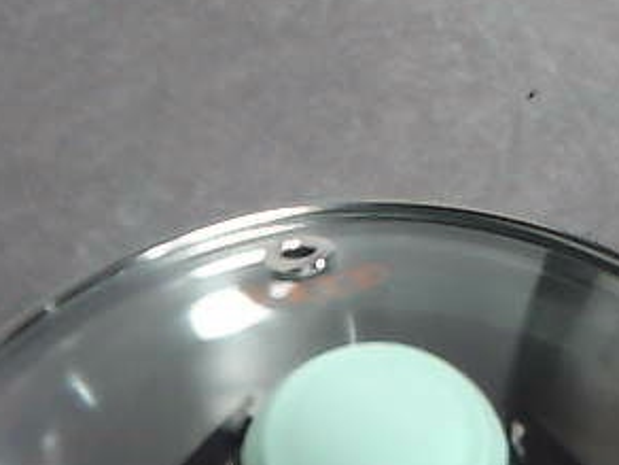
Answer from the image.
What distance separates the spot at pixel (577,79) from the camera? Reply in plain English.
Roughly 451 millimeters.
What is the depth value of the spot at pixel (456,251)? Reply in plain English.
Around 175 millimeters.
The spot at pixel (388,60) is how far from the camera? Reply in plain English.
I'd estimate 467 millimeters.
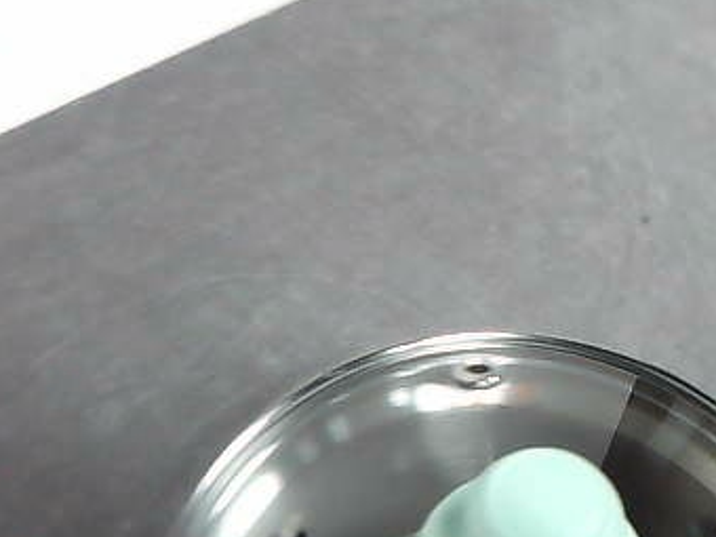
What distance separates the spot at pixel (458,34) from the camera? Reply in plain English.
Roughly 633 millimeters.
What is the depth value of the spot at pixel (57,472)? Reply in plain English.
Around 402 millimeters.
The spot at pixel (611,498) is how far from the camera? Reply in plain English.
I'd estimate 181 millimeters.
